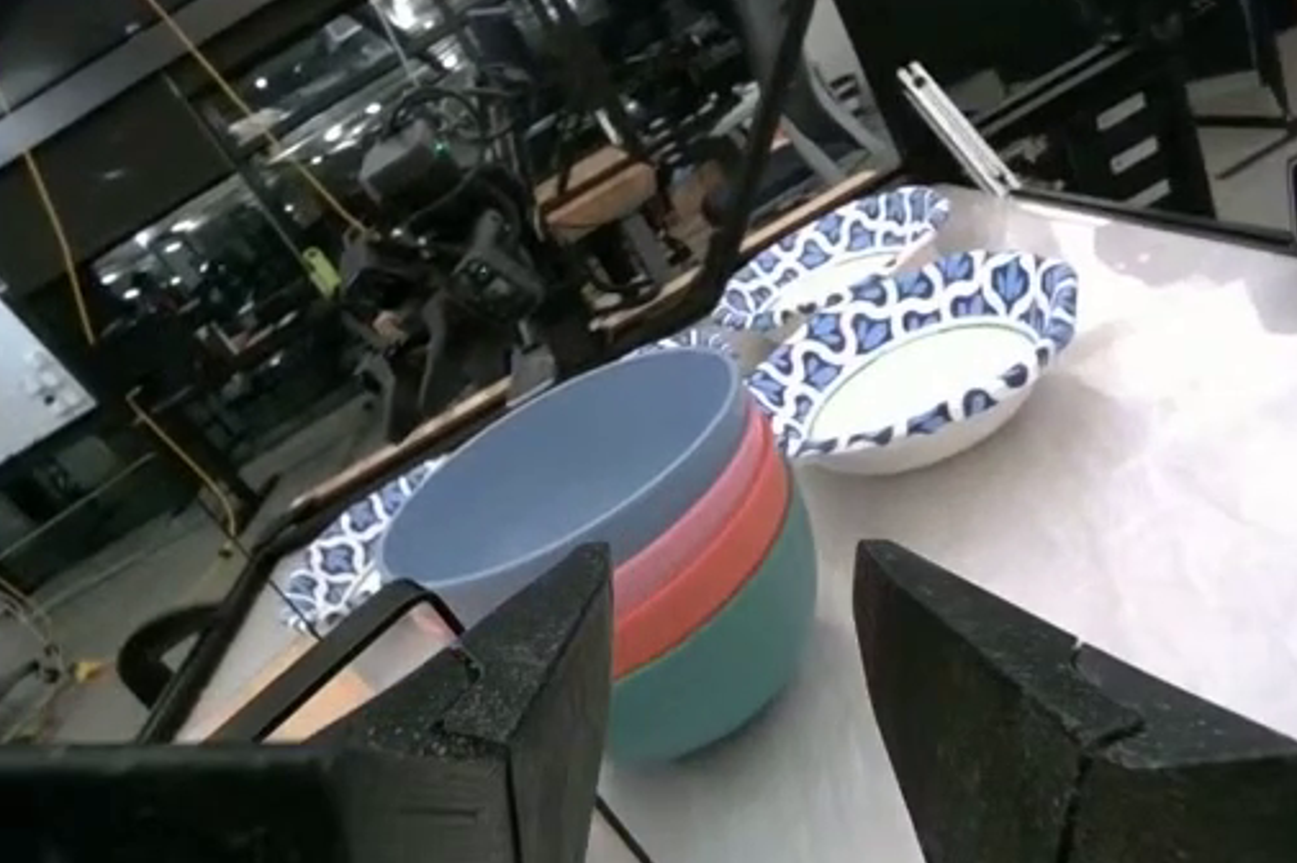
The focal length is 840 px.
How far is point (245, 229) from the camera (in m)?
2.175
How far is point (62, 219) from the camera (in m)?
2.066
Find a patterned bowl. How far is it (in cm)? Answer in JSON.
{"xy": [846, 247], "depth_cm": 57.6}
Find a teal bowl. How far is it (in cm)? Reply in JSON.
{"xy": [710, 684], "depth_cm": 27.9}
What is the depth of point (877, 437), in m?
0.342
